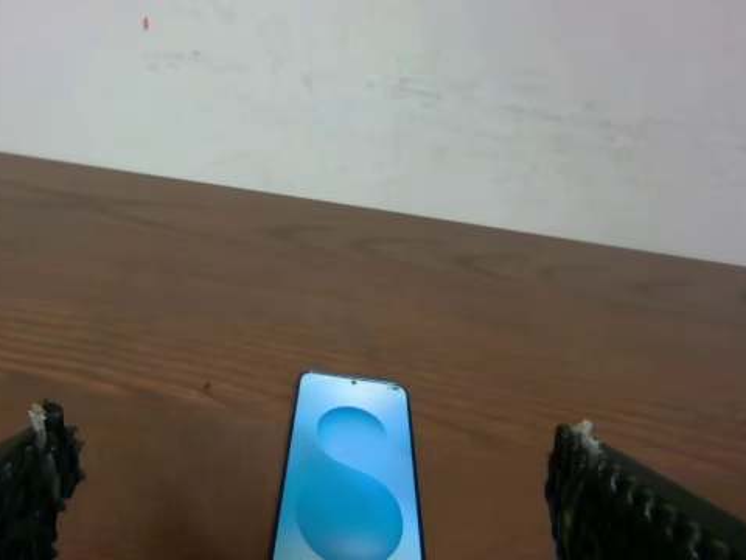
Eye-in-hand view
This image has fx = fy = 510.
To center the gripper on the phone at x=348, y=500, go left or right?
Right.
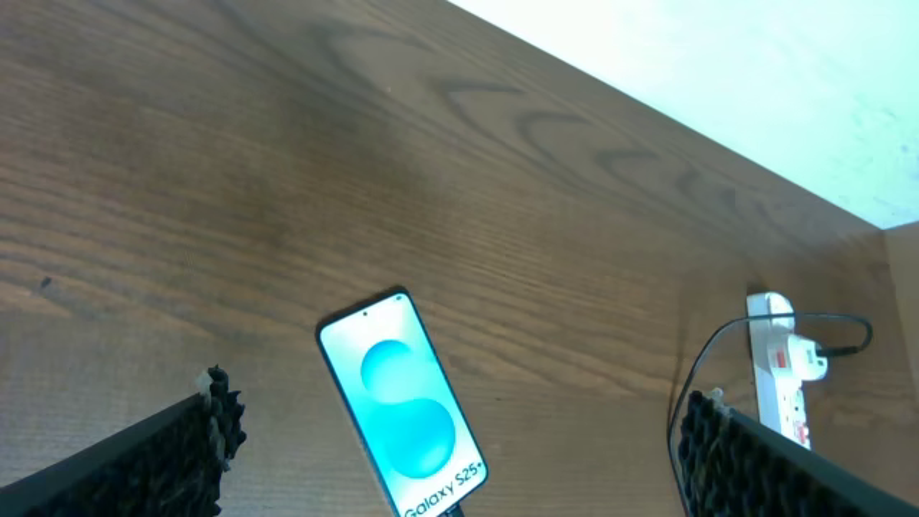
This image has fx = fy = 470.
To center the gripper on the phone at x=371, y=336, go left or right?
Left.
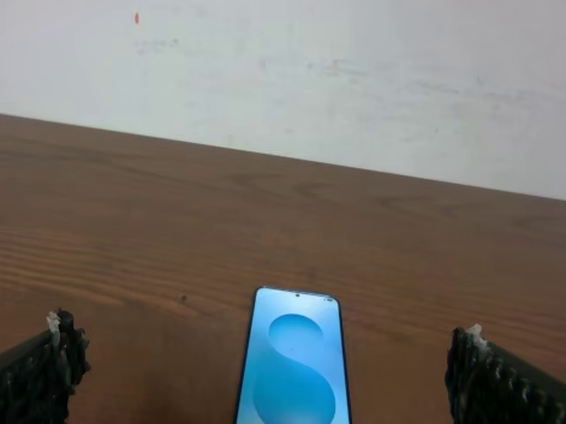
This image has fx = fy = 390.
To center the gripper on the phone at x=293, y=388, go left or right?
Right.
